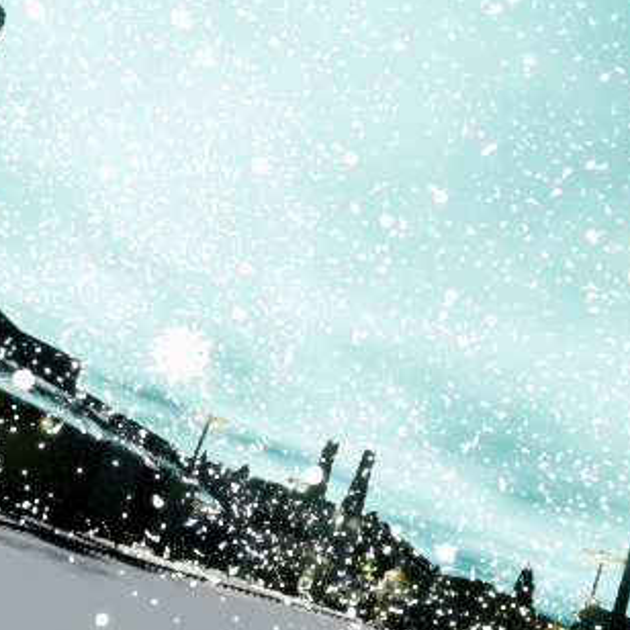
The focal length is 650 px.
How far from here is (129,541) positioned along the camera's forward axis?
135ft

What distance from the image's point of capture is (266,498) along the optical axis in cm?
6867

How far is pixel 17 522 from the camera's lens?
24.4 m

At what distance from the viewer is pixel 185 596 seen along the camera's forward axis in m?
23.2

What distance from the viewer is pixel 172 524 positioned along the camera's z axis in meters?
29.7

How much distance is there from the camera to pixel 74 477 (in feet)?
81.8

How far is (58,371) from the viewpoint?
1672 inches

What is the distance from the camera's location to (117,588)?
58.7ft

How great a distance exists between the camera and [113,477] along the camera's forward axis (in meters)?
25.5
